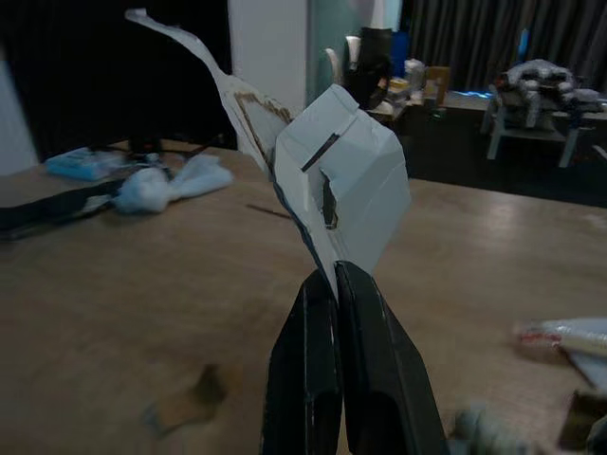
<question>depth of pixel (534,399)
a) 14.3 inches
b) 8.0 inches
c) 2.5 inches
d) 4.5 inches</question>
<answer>b)</answer>
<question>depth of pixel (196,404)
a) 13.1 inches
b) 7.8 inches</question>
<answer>b)</answer>
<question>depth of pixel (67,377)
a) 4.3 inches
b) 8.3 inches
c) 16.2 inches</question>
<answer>b)</answer>
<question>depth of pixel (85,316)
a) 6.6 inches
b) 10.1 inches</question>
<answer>b)</answer>
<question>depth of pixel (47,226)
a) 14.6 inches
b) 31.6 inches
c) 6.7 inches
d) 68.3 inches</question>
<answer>a)</answer>
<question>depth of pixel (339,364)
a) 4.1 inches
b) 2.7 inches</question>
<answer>b)</answer>
